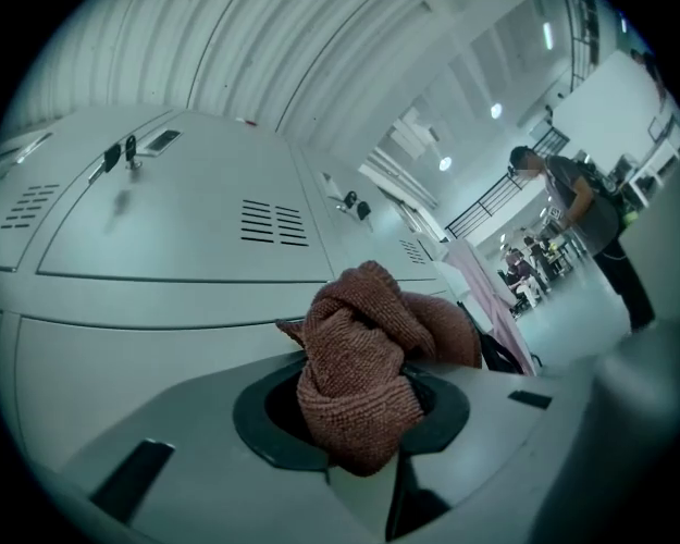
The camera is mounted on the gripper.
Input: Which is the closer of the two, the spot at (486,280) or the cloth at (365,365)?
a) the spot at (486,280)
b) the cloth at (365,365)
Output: b
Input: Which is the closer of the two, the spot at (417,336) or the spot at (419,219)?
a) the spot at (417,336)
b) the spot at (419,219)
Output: a
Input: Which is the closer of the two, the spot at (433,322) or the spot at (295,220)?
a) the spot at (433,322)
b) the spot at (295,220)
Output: a
